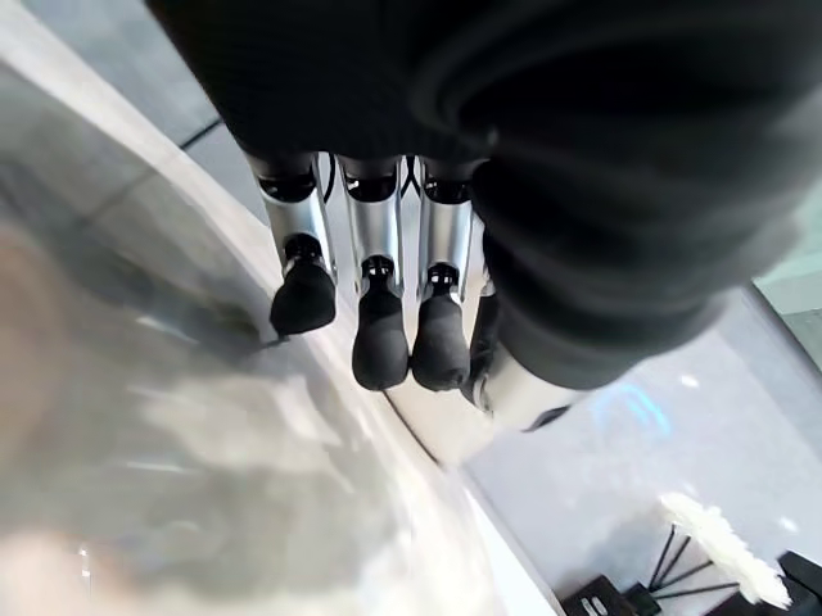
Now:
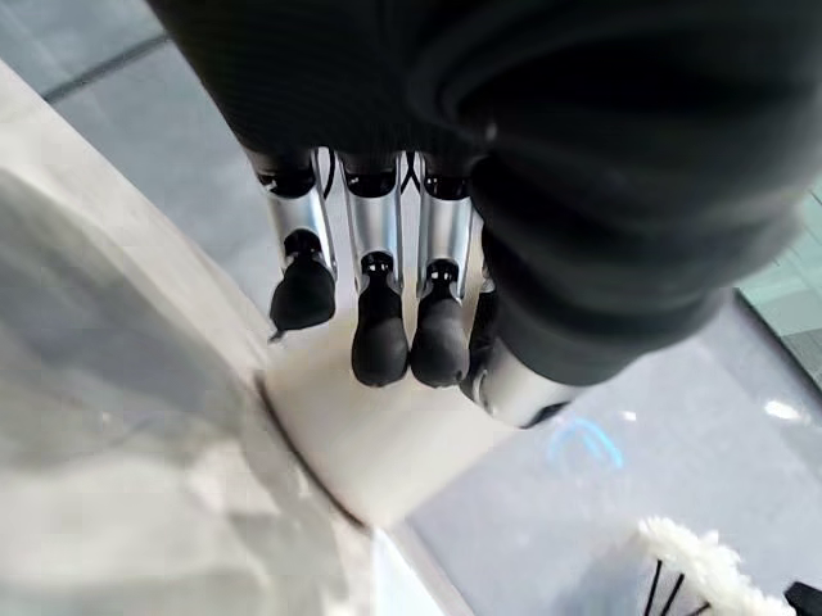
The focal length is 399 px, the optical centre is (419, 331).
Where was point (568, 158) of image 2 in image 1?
on the gripper
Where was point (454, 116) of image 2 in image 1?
on the gripper
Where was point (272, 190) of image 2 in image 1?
on the gripper
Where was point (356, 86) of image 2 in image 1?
on the gripper
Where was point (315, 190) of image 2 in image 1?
on the gripper
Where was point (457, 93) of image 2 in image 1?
on the gripper
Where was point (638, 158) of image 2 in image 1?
on the gripper
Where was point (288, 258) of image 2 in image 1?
on the gripper
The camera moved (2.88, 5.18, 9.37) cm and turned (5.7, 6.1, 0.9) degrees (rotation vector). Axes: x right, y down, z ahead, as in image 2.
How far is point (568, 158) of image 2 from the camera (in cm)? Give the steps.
In image 1: it moves with the camera, so can't triangulate
Depth by eye ≈ 5.4 cm
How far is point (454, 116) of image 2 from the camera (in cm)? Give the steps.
In image 1: it moves with the camera, so can't triangulate
Depth by eye ≈ 6.1 cm
